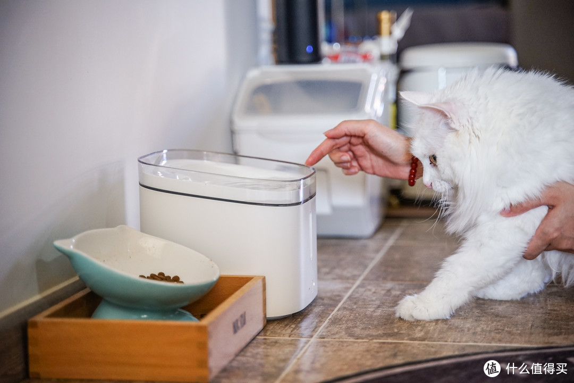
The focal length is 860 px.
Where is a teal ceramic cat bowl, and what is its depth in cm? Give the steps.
Location: (132, 261)
Endpoints: (54, 245), (209, 290)
Size in the image = √((209 - 54)² + (290 - 245)²) = 161 px
Physical size ≈ 17.9 cm
Distance from the camera = focal length × physical size / size in the image = 860 × 17.9 / 161 = 95.6 cm
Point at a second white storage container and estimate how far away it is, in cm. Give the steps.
Location: (302, 125)
Endpoints: (277, 65), (377, 227)
Size in the image = √((377 - 277)² + (227 - 65)²) = 190 px
Physical size ≈ 34.2 cm
Distance from the camera = focal length × physical size / size in the image = 860 × 34.2 / 190 = 154.8 cm
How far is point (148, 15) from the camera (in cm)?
121.9
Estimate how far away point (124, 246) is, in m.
1.015
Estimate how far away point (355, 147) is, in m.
1.258
